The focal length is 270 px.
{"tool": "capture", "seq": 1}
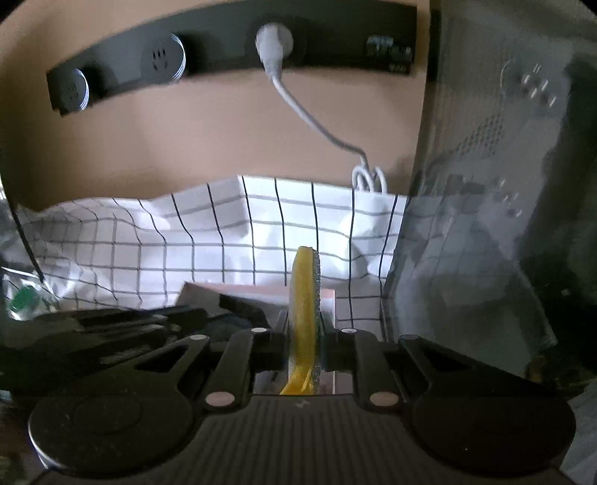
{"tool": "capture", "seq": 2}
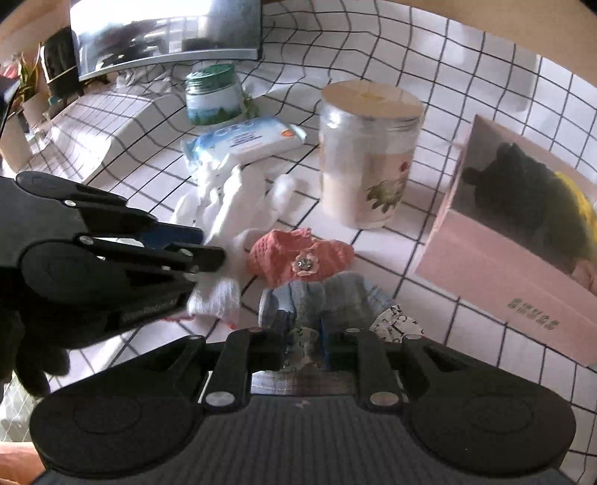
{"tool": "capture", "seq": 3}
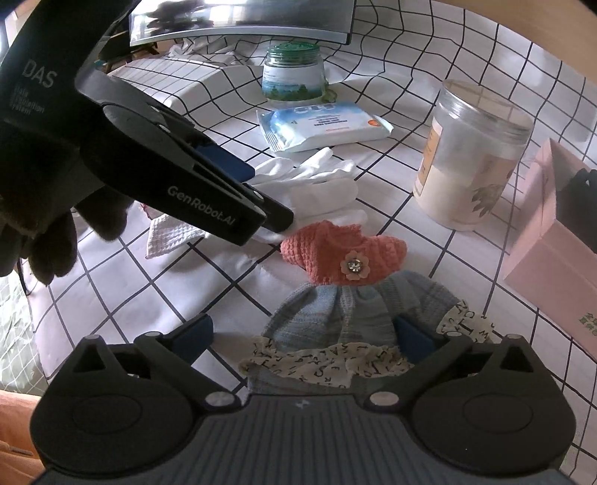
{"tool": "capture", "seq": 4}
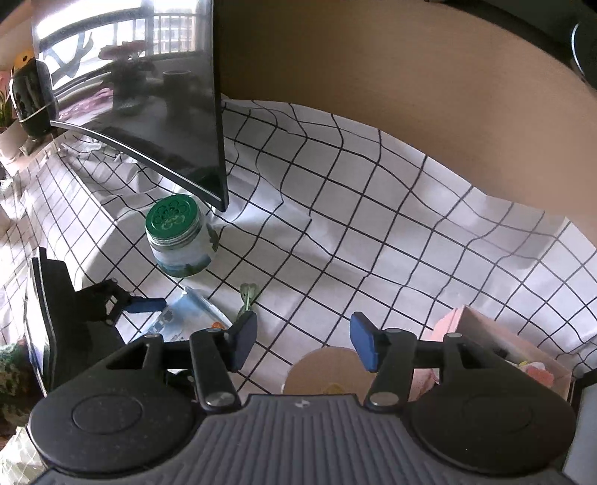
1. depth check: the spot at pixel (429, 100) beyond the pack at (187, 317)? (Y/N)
N
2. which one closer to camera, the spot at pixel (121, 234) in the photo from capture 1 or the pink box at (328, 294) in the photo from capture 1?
pink box at (328, 294) in the photo from capture 1
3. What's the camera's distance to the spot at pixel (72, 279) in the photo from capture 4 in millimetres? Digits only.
288
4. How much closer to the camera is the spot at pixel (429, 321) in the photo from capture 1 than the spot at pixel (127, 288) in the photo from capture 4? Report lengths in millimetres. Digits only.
86
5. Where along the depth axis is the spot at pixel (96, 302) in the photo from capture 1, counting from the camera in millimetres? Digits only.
380
